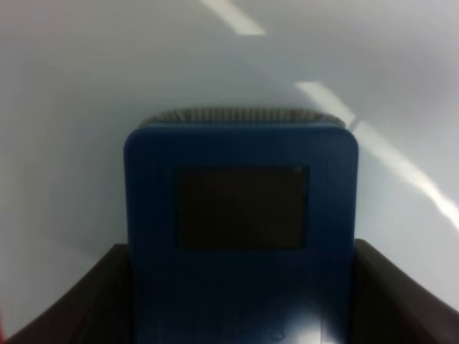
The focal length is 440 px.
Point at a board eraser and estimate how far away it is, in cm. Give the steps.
Pixel: (240, 216)
Edges: (128, 225), (353, 225)
Size in the image = 353 − 128 = 225 px
Real size ≈ 5.4 cm
Distance = focal length × real size / size in the image = 440 × 5.4 / 225 = 10.6 cm
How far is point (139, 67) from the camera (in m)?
0.117
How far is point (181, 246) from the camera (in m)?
0.105
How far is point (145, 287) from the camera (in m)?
0.107
